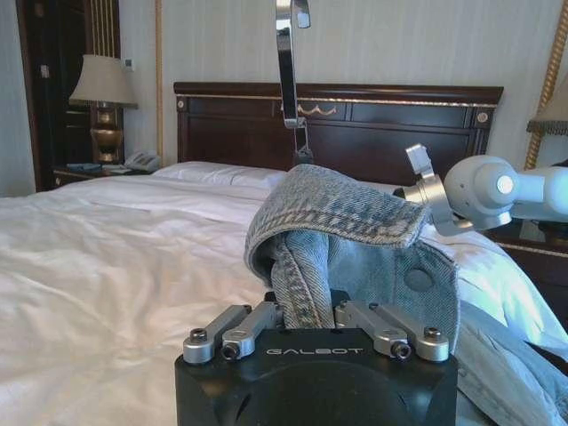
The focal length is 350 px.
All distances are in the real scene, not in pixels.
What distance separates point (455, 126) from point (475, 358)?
1.545m

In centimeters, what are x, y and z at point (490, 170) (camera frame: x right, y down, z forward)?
(28.2, -5.8, 47.7)

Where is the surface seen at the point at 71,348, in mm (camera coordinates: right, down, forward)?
(-311, 198, 506)

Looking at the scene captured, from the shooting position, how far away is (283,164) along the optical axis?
2223 mm

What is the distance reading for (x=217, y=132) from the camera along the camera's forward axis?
2.370 metres

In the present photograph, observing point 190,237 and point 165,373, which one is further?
point 190,237

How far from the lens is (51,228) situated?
102.9 cm

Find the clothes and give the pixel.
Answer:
(346, 223)

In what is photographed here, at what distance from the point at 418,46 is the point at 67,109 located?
10.500 ft

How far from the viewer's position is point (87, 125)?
3529mm

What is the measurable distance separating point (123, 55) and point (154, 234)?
87.48 inches

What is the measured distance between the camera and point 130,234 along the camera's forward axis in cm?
101.8

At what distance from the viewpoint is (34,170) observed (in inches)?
131.15

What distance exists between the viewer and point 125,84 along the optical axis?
8.102 feet

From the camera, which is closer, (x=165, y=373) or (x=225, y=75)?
(x=165, y=373)

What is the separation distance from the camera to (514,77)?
1.669 m

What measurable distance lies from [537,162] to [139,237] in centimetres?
180.8

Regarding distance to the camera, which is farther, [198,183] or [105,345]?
[198,183]
